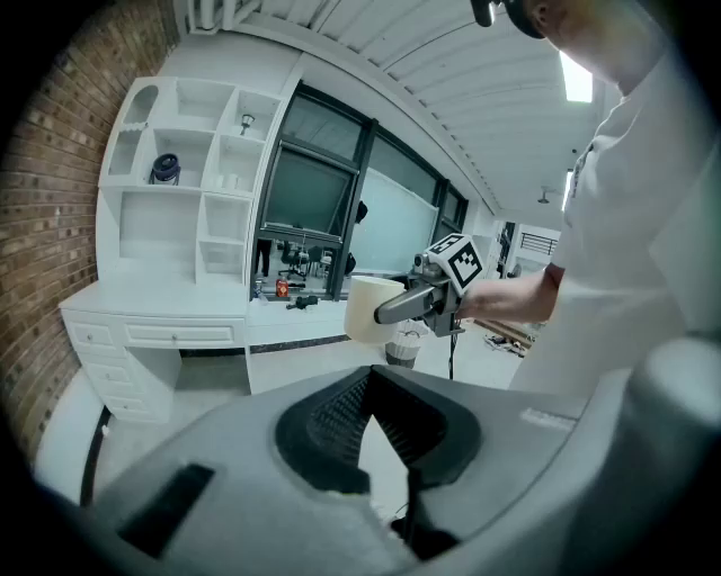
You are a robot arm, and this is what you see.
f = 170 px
> How far is the cup @ (x=372, y=309) from where the picture was taken (feet)?
Approximately 0.7 ft.
> How far is the spot at pixel (x=487, y=358) from where the picture was taken (feet)?
Approximately 6.5 ft.
> How far is the spot at pixel (x=309, y=289) from where the picture was taken (feet)?
Approximately 6.5 ft.
> How far is the spot at pixel (x=352, y=299) from where the picture was taken (feet)?
Approximately 0.8 ft.
> How far is the spot at pixel (x=234, y=215) from where the picture was taken (feet)?
Approximately 3.2 ft.
> How far is the spot at pixel (x=327, y=194) from where the picture was taken (feet)?
Approximately 5.4 ft.
> What depth would a depth sensor at the camera report for the spot at pixel (x=296, y=217) (feet)?
5.1 ft from the camera.
> Can you tell how far the spot at pixel (x=514, y=295) is from the camera (feet)?
It's roughly 0.8 ft from the lens.
